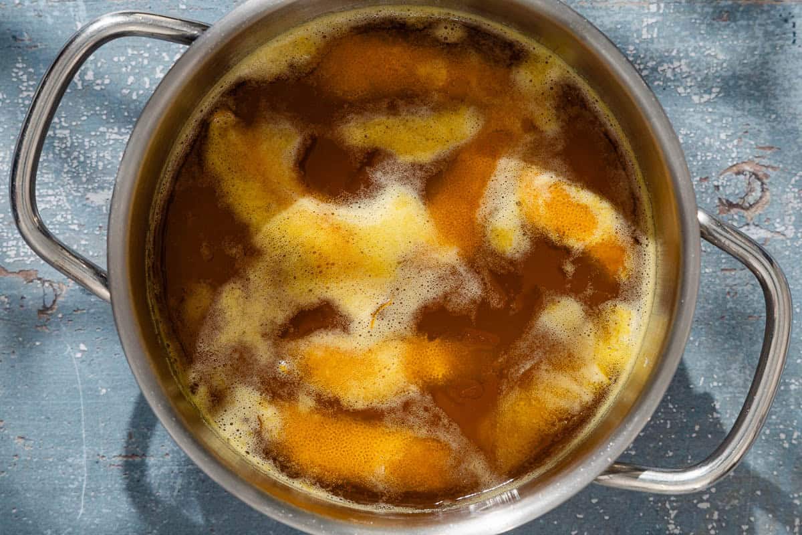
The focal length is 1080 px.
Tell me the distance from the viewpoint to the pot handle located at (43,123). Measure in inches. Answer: around 15.6 inches
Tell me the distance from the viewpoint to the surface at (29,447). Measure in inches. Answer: around 18.7 inches
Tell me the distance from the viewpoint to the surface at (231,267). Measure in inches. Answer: around 17.0 inches
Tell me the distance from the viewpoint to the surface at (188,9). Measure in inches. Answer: around 18.2 inches
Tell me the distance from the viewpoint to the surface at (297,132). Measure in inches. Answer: around 17.0 inches
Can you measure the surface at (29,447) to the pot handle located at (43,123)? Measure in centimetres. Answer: around 15.7 centimetres
